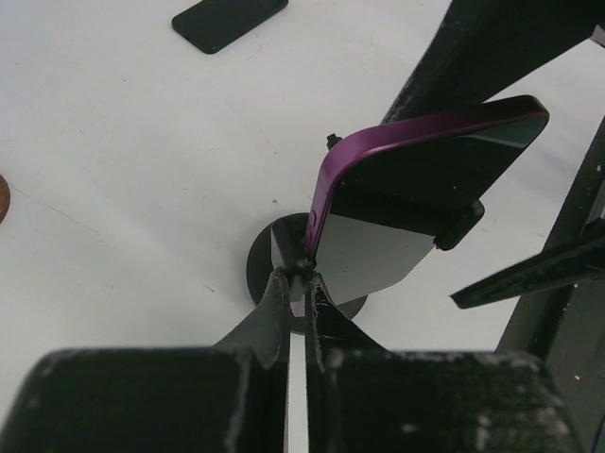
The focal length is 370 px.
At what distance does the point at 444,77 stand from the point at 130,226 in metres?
0.305

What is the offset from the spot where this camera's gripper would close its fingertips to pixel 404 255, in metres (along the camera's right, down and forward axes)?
(0.051, -0.005, 0.035)

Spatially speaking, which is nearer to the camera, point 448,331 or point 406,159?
point 406,159

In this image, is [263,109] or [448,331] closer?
[448,331]

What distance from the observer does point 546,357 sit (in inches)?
13.23

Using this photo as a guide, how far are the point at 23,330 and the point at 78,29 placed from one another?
0.334 metres

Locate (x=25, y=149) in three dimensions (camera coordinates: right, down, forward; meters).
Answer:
(-0.267, -0.076, 0.347)

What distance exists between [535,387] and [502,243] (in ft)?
1.303

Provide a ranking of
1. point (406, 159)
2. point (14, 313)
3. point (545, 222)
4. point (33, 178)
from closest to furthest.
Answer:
point (406, 159)
point (14, 313)
point (33, 178)
point (545, 222)

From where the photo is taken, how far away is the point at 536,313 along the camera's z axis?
14.00 inches

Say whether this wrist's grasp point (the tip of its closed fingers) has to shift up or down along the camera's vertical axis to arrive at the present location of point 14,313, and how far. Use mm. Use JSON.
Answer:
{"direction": "down", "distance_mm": 49}

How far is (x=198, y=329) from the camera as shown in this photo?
30.5 centimetres

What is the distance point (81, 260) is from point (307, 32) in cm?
36.9

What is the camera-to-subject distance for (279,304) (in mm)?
105

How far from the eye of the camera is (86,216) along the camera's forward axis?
12.98 inches

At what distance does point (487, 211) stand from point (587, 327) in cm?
14.3

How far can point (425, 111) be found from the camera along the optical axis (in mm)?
113

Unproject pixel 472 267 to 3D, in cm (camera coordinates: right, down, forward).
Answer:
(16.6, 3.8, 36.7)

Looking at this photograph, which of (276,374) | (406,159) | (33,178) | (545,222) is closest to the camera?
(276,374)

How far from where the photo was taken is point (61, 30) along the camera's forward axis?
1.346 feet

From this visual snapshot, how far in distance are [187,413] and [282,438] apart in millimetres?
45

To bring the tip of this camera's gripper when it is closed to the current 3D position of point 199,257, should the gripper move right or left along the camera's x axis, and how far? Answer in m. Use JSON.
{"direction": "left", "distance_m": 0.093}

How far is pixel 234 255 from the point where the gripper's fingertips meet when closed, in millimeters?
196

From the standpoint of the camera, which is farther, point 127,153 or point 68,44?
point 68,44

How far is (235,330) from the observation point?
8.6 cm

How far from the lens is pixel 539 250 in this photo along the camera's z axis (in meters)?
0.385

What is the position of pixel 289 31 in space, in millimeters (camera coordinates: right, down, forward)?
(-20, -248, 460)
